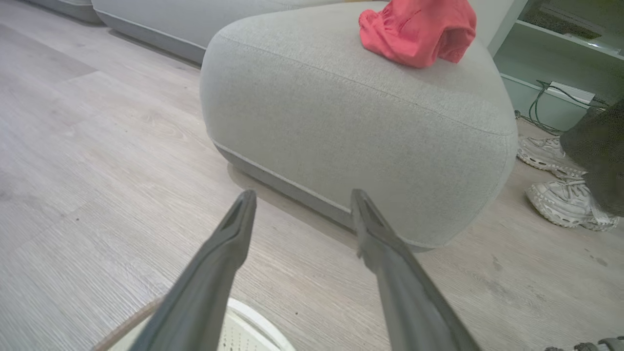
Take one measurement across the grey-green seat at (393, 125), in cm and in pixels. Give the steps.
Actual size ≈ 56.6 cm
Edge pixels: (205, 51), (510, 172)
Apparent size = sqrt((510 - 205)^2 + (172 - 51)^2) = 328 px
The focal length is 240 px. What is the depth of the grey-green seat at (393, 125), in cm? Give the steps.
Distance from the camera = focal length * actual size / apparent size = 240 * 56.6 / 328 = 41.4 cm
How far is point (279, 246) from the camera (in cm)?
52.3
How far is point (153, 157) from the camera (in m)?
0.650
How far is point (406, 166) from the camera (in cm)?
36.6
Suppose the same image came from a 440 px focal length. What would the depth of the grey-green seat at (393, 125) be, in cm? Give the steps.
Distance from the camera = focal length * actual size / apparent size = 440 * 56.6 / 328 = 75.9 cm
